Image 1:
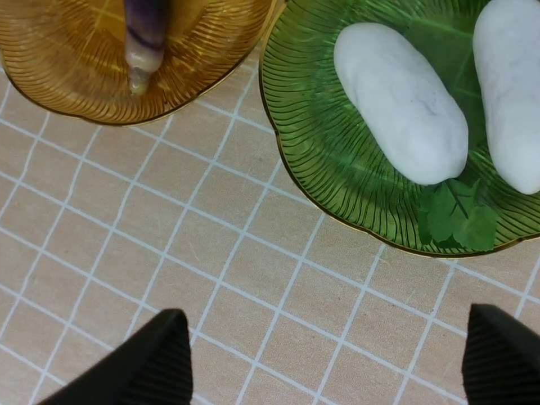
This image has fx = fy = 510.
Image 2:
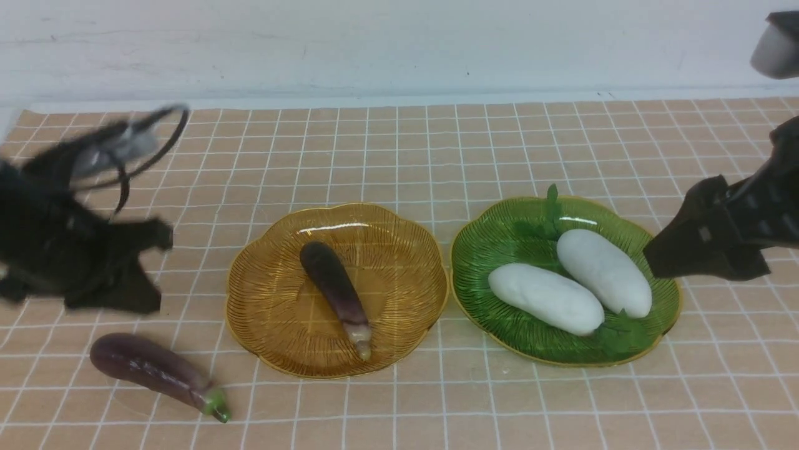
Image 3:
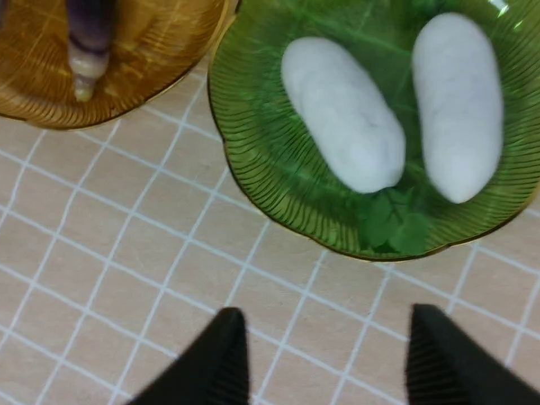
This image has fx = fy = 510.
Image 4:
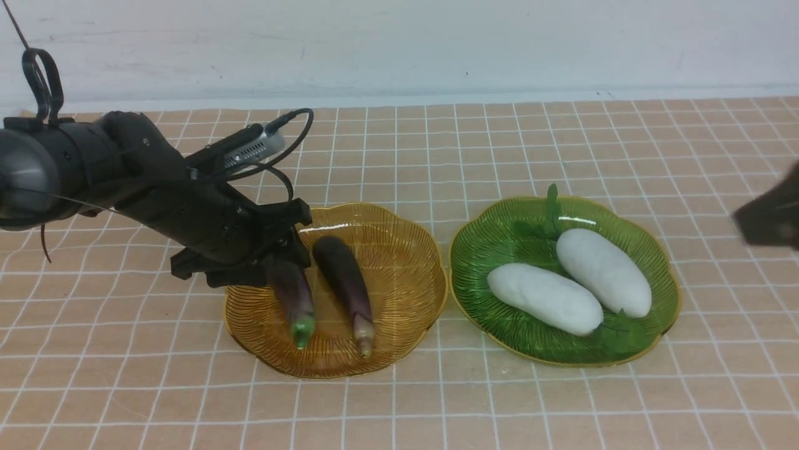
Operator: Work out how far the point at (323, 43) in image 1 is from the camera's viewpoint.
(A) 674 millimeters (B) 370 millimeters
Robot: (B) 370 millimeters
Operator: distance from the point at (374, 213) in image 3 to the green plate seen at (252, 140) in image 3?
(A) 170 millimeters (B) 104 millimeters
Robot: (B) 104 millimeters
